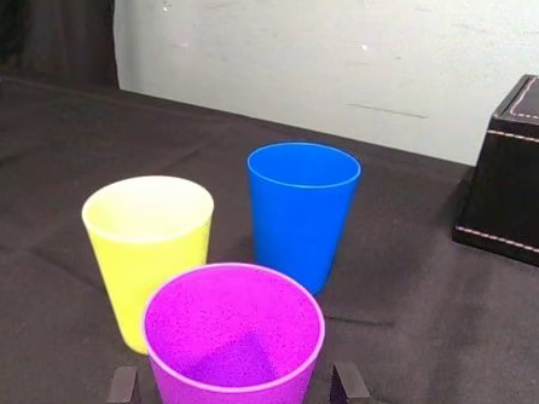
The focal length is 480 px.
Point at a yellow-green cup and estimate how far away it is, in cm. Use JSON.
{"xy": [149, 250], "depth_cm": 20.9}
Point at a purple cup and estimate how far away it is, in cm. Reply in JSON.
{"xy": [231, 364], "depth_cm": 21.3}
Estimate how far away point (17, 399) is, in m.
0.235
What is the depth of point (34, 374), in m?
0.249
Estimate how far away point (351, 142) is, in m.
0.509
